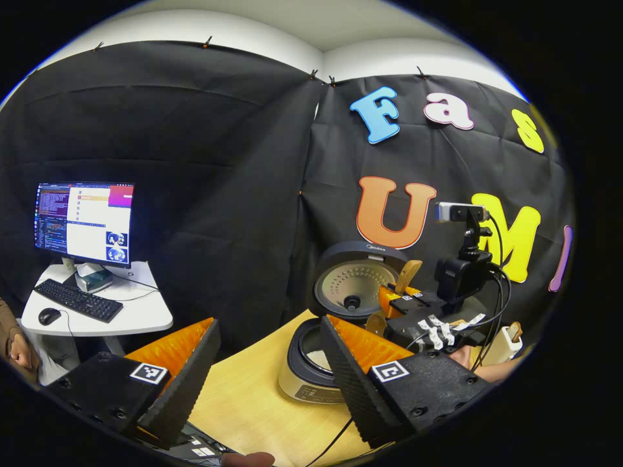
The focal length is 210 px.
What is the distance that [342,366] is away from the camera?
0.090m

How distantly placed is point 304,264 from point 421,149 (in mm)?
789

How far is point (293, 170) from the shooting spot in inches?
35.97

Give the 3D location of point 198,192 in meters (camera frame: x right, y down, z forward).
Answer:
(-0.432, -0.187, 0.695)

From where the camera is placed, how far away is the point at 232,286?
850 millimetres

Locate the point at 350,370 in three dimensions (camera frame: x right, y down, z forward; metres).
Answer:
(0.024, 0.077, 0.080)

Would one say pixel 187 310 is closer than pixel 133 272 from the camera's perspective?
No

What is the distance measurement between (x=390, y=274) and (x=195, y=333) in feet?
1.190

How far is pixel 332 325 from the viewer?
0.129 m

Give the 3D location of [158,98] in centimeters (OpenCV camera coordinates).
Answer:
(-53.8, -60.3, 44.4)

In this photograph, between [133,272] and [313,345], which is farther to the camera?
[133,272]

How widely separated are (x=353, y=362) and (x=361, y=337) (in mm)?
28

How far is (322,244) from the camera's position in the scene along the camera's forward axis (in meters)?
0.914

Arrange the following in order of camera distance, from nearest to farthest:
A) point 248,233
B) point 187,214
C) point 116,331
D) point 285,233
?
point 116,331
point 187,214
point 248,233
point 285,233

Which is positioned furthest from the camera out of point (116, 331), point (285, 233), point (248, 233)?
point (285, 233)

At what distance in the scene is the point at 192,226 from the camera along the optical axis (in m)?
0.712

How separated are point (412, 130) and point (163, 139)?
98.7cm

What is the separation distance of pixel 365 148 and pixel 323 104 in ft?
1.332

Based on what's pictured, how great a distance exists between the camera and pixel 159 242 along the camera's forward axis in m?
0.642

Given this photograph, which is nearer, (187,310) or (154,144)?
(154,144)

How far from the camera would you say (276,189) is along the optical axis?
88.2cm

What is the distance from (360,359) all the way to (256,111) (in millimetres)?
977

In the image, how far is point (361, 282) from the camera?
0.416m
